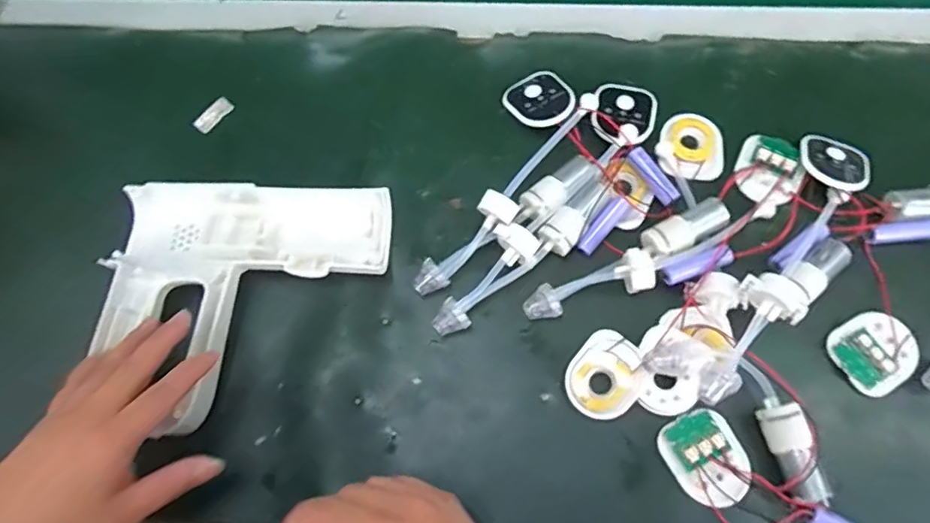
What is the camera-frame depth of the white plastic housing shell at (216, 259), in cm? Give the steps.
Opposite edges: (97, 263), (387, 263)
Physical span parallel to the image plane ≈ 21.0 cm
Apparent span = 387 − 97 = 290 px
Focal length ≈ 560 px
Distance = focal length × physical span ÷ apparent span = 560 × 21.0 ÷ 290 = 40.6 cm
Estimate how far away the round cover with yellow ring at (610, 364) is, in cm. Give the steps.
Opposite edges: (633, 344), (578, 411)
Physical span parallel to the image plane ≈ 6.0 cm
Apparent span = √((633 − 578)² + (411 − 344)²) = 87 px
Distance = focal length × physical span ÷ apparent span = 560 × 6.0 ÷ 87 = 38.6 cm
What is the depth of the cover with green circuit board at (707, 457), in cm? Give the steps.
Opposite edges: (678, 416), (734, 505)
Physical span parallel to the image plane ≈ 6.9 cm
Apparent span = √((734 − 678)² + (505 − 416)²) = 105 px
Distance = focal length × physical span ÷ apparent span = 560 × 6.9 ÷ 105 = 36.8 cm
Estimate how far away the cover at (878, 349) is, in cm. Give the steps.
Opposite edges: (848, 319), (901, 385)
Physical span parallel to the image plane ≈ 5.9 cm
Apparent span = √((901 − 848)² + (385 − 319)²) = 85 px
Distance = focal length × physical span ÷ apparent span = 560 × 5.9 ÷ 85 = 38.9 cm
